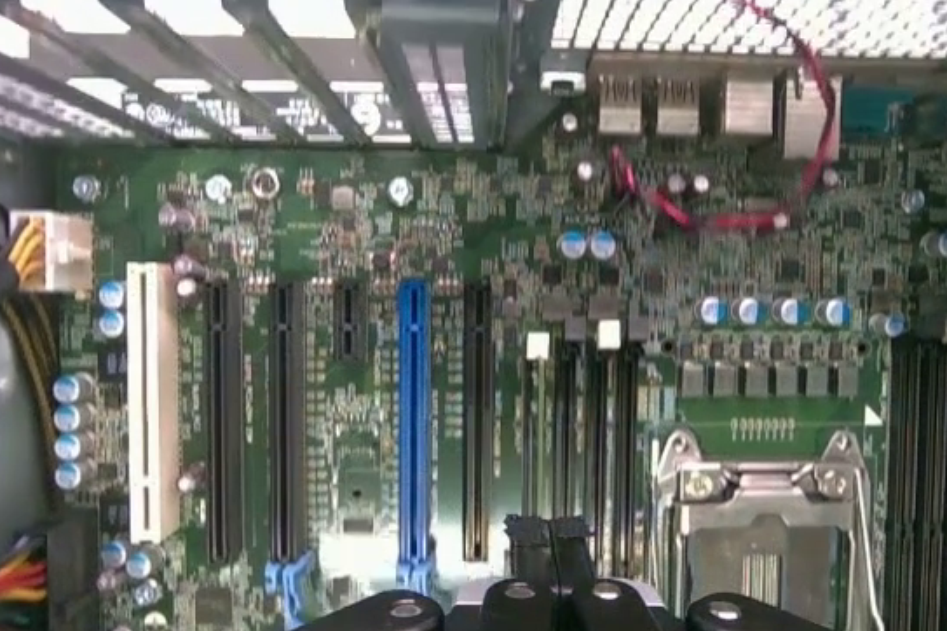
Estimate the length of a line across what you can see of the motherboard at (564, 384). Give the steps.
Real span ≈ 27.0 cm
Edges: (68, 418), (891, 363)
Apparent span = √((891 - 68)² + (418 - 363)²) = 825 px
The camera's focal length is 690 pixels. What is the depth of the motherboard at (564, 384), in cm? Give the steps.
Depth = focal length × real span / apparent span = 690 × 27.0 / 825 = 22.6 cm
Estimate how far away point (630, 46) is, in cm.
18.5
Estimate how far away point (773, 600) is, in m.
0.231
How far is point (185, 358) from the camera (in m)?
0.223
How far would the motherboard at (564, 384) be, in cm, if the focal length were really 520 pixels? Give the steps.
Depth = focal length × real span / apparent span = 520 × 27.0 / 825 = 17.0 cm
